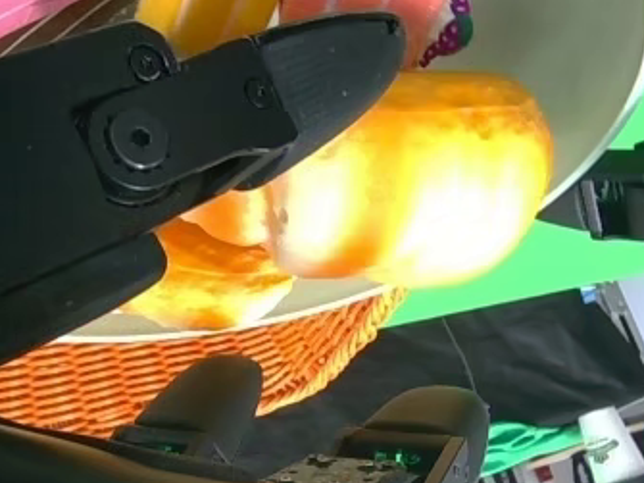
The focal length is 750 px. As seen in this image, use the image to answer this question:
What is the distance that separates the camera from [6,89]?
74 millimetres

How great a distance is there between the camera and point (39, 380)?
0.385m

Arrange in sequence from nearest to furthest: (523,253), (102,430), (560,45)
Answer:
(560,45)
(102,430)
(523,253)

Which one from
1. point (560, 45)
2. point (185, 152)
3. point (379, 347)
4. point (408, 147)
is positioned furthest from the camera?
point (379, 347)

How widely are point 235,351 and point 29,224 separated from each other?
1.209ft

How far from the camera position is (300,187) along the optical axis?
0.510ft

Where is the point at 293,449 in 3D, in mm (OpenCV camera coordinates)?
(-35, 255, 895)

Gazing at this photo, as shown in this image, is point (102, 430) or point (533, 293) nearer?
point (102, 430)

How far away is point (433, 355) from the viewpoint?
98.1 centimetres

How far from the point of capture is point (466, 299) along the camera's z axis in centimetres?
65.6

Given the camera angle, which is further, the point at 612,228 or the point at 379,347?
the point at 379,347

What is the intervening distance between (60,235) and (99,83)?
17 millimetres

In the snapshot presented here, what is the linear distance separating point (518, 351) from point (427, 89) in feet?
2.924

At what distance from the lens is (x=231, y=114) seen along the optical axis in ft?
0.293

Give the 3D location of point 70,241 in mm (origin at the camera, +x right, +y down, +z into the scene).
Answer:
(-26, 0, 76)

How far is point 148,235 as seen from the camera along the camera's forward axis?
83mm

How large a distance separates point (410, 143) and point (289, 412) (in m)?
0.793

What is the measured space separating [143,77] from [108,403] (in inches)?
13.65

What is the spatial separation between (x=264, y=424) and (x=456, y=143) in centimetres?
78.8

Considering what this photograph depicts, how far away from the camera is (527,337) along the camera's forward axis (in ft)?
3.318

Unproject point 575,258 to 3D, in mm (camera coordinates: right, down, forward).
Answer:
(221, 16, 652)

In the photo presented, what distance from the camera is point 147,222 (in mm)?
82

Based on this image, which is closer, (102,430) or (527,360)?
(102,430)
